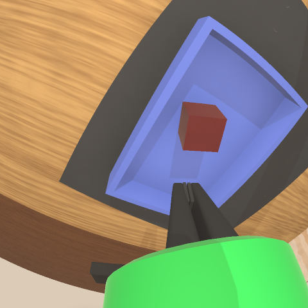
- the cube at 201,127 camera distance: 6 inches
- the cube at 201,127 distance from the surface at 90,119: 5 inches
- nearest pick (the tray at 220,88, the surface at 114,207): the tray at 220,88
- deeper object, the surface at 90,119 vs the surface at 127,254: the surface at 127,254
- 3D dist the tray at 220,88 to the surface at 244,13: 3 inches
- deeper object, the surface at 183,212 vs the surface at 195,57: the surface at 195,57
